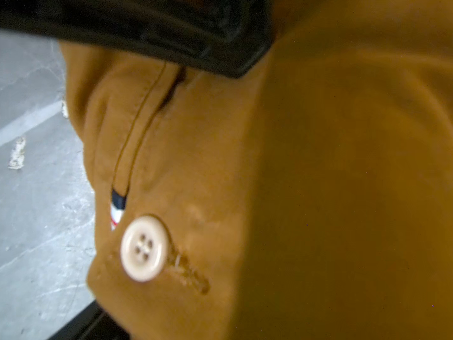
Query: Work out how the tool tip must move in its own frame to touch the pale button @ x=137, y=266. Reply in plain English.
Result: 1.2 inches to the left, 1.2 inches up and 0.7 inches back, relative to the hand.
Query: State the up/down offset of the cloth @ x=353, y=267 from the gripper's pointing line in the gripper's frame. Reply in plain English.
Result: Around 1.1 inches up, I think.
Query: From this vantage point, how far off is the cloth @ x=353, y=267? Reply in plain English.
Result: Estimated at 2.8 inches.
